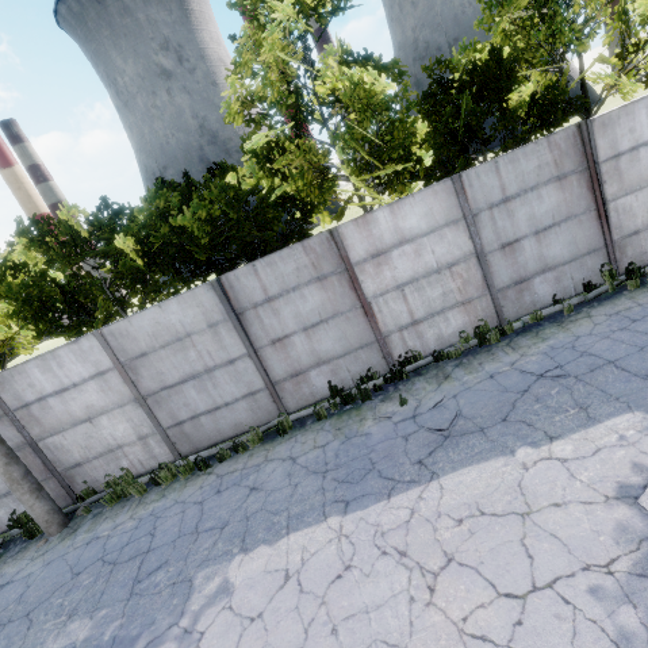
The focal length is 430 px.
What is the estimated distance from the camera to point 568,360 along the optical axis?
775cm

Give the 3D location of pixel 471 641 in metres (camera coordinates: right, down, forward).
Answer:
(1.49, 3.20, 4.21)

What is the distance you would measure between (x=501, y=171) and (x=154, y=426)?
1001 centimetres

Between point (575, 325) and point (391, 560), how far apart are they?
6311 millimetres

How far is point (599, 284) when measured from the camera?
9570mm

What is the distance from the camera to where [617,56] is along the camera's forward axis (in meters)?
14.3

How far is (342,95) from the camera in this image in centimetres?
890

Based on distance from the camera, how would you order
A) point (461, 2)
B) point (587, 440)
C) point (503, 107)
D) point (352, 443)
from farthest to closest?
point (461, 2) > point (503, 107) > point (352, 443) > point (587, 440)

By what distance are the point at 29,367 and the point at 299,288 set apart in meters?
6.40

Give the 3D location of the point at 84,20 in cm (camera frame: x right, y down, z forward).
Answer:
(-3511, -4487, 6810)

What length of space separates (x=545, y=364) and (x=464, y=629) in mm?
5100

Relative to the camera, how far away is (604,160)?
8920 mm

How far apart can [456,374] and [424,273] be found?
2438 millimetres

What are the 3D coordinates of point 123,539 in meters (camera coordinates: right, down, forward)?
(-3.94, 4.29, 8.99)

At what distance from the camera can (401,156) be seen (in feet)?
34.8

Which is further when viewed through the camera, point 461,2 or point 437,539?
point 461,2

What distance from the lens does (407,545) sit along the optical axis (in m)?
5.64

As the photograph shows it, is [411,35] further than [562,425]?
Yes

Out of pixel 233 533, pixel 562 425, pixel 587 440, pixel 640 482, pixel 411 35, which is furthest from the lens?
pixel 411 35

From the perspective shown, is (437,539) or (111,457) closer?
(437,539)

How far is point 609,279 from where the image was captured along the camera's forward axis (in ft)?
31.0

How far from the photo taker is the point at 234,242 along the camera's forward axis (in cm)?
1172

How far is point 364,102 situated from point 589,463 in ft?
29.0
